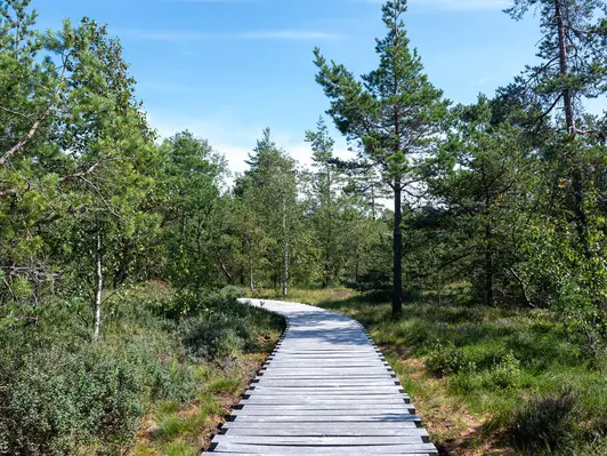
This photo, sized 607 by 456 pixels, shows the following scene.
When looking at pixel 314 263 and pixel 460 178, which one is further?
pixel 314 263

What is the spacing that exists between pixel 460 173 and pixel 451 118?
87.0 inches

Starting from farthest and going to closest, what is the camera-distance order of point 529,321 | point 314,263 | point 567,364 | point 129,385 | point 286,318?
point 314,263, point 286,318, point 529,321, point 567,364, point 129,385

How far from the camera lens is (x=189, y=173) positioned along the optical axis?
3309 centimetres

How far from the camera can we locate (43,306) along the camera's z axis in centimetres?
617

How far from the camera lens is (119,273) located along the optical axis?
38.1 ft

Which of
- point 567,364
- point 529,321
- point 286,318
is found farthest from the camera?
point 286,318

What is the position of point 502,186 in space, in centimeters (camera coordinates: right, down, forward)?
(828, -171, 1710)

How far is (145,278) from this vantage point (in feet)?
39.6

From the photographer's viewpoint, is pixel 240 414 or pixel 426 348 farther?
pixel 426 348

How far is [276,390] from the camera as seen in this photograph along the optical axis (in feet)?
23.1

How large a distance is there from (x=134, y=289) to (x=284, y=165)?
2763 cm

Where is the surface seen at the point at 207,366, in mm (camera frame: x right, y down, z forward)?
(-2299, 3291, 9826)

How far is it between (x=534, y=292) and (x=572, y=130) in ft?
18.0

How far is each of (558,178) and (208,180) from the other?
93.6ft

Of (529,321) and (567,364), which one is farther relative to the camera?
(529,321)

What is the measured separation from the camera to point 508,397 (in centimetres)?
700

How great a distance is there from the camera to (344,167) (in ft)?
57.0

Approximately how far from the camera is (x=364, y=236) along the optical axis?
34.6 m

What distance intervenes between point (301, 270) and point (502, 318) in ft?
61.6

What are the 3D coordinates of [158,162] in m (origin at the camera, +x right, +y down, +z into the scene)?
(-3.17, -1.42, 8.98)

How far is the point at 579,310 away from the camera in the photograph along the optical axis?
27.1ft

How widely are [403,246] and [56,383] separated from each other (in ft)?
53.3
